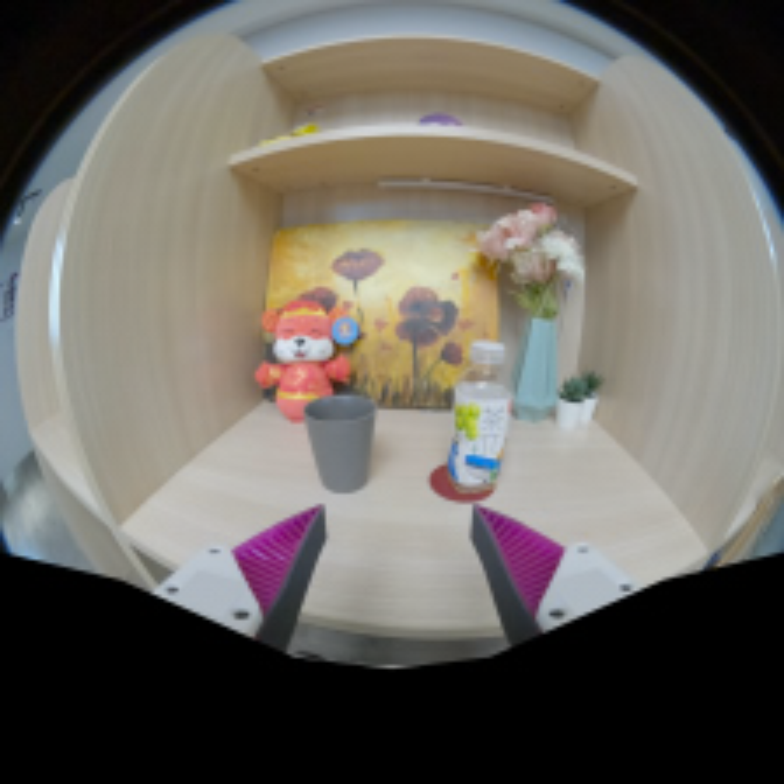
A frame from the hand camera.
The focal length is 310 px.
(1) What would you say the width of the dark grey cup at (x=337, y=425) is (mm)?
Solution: 63
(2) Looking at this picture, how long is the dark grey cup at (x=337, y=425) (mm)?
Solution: 122
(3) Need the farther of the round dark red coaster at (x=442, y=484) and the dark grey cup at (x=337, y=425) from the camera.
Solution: round dark red coaster
